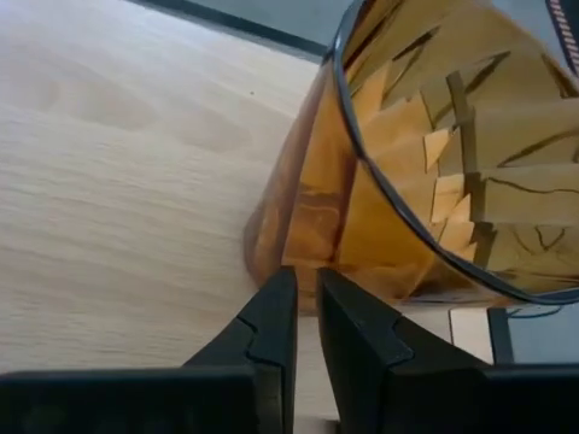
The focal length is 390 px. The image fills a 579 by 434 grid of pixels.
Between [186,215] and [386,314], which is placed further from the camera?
[186,215]

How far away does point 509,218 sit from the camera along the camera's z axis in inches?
5.40

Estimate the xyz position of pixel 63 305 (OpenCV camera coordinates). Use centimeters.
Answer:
(-8.5, 3.3, 14.5)

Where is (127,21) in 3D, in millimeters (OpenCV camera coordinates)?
(-85, -103, 203)

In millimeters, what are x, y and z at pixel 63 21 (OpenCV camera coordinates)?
(-112, -97, 189)

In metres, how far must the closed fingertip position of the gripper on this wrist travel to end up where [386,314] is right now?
0.03

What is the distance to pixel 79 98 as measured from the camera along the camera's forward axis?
178mm

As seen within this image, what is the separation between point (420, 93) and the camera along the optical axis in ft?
0.46

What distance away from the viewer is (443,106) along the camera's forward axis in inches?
5.55

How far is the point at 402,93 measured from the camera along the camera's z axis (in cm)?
14.0

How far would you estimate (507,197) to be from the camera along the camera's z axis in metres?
0.14

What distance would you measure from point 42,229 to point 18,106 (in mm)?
58

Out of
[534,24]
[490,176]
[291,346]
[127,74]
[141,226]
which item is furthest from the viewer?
[534,24]

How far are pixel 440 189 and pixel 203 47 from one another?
148mm

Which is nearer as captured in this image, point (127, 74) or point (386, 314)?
point (386, 314)

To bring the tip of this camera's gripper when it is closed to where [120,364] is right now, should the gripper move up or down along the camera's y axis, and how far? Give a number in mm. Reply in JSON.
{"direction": "down", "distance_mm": 37}

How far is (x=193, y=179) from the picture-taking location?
0.18 m

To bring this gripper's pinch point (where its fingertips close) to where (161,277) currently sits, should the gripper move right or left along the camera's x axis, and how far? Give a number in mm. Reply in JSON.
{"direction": "left", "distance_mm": 61}

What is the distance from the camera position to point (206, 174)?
188 mm

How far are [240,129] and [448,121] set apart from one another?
0.10 meters

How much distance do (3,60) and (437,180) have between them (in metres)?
0.19

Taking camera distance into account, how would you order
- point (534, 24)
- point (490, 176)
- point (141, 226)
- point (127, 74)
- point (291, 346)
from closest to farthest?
1. point (291, 346)
2. point (490, 176)
3. point (141, 226)
4. point (127, 74)
5. point (534, 24)

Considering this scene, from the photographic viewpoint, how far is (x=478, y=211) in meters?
0.15

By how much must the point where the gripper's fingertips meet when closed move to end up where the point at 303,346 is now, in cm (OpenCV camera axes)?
(-0.1, 3.9, 6.5)

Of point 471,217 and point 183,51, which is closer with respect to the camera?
point 471,217

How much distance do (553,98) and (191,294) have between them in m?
0.15

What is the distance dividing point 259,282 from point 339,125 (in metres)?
0.10
